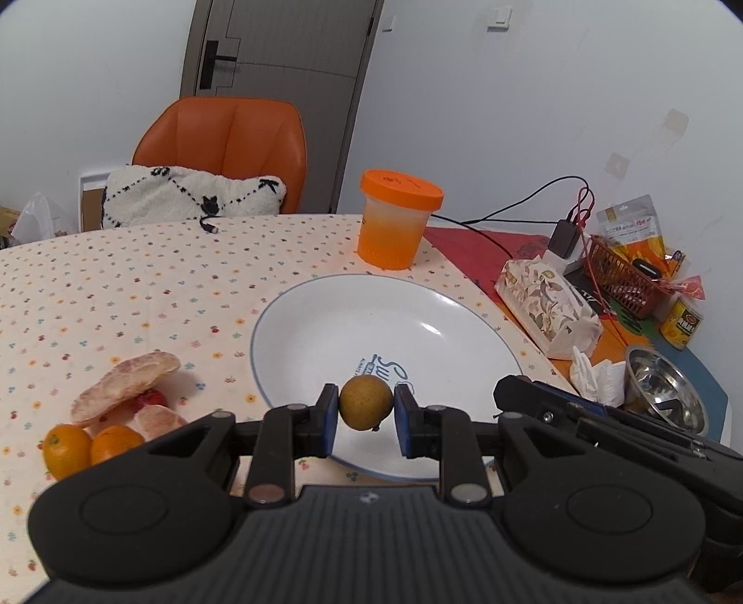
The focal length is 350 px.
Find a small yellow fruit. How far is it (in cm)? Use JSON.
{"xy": [365, 403], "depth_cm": 13.8}
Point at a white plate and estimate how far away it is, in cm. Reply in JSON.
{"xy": [336, 328], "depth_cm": 29.1}
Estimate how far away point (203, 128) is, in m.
0.724
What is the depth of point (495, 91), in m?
0.856
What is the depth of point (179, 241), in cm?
37.8
